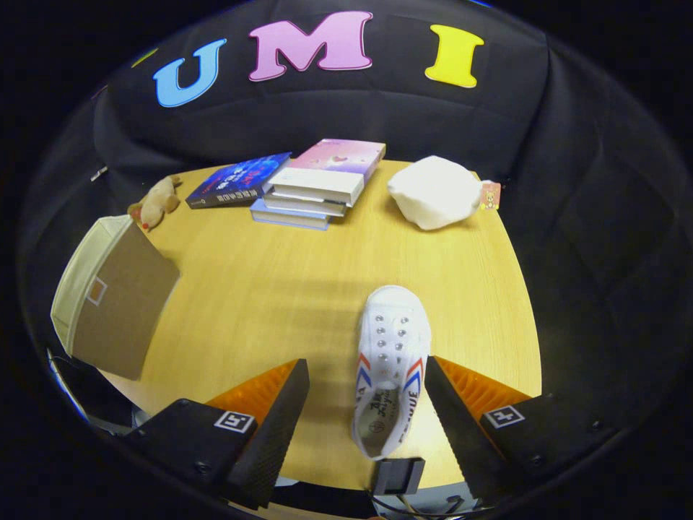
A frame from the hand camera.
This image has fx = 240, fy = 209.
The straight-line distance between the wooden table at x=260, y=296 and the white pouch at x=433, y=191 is 338 millimeters.
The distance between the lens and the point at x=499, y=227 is 429 millimeters.
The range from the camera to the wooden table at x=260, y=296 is 351 millimeters.
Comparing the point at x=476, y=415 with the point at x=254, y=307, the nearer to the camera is the point at x=476, y=415.
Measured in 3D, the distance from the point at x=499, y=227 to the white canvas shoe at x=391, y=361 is 405 millimeters.
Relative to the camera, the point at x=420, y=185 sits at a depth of 366 millimeters.
